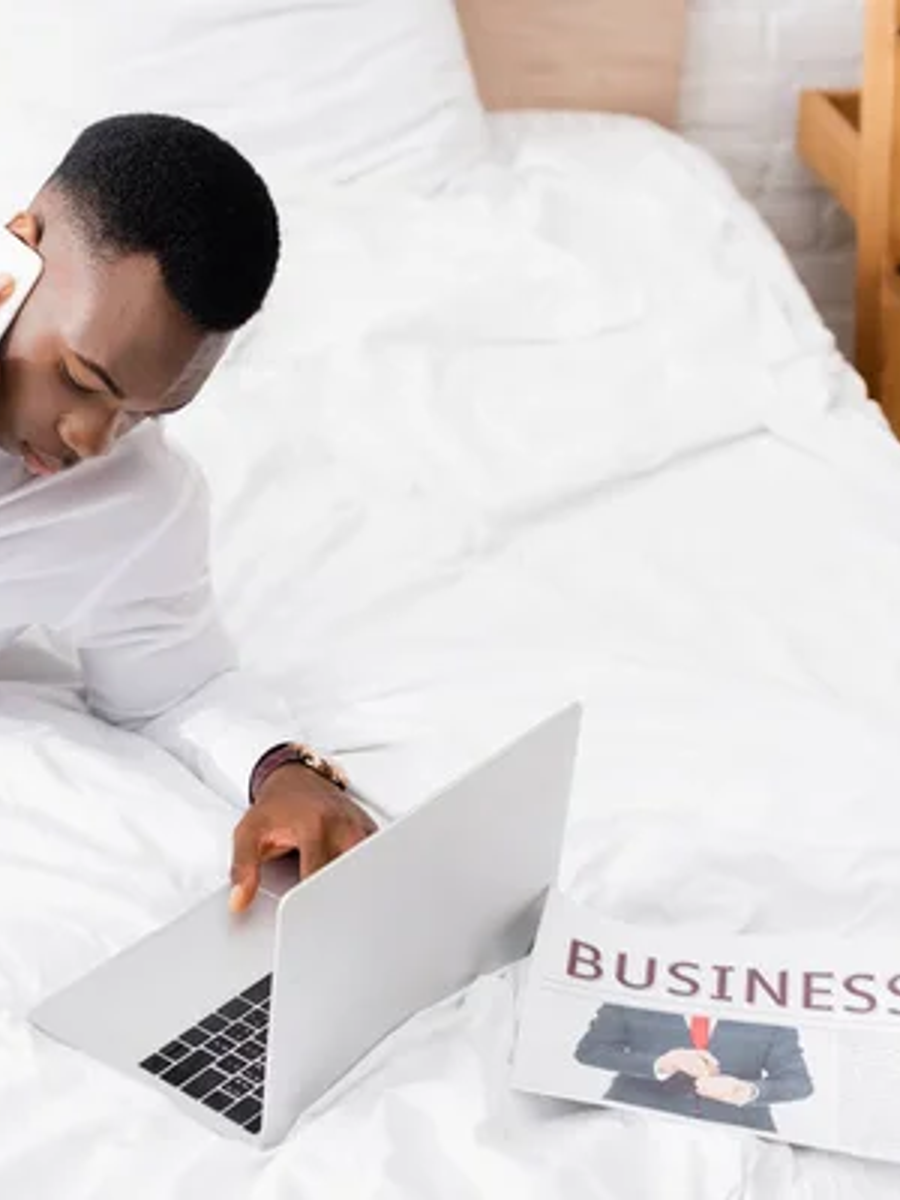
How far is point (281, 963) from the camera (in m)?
1.15
